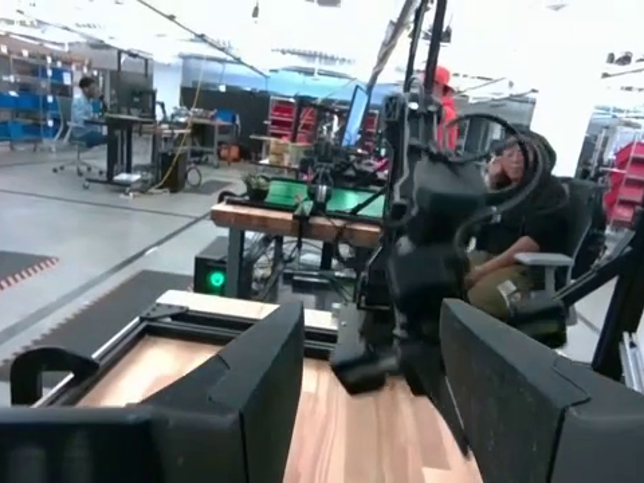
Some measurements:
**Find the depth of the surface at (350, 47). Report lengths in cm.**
504.6cm

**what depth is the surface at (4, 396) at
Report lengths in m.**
1.751m

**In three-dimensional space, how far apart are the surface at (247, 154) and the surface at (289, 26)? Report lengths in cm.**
163.6cm

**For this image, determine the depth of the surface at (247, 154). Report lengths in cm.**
573.0cm

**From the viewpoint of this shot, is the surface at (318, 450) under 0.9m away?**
yes

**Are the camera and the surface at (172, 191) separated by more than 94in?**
yes

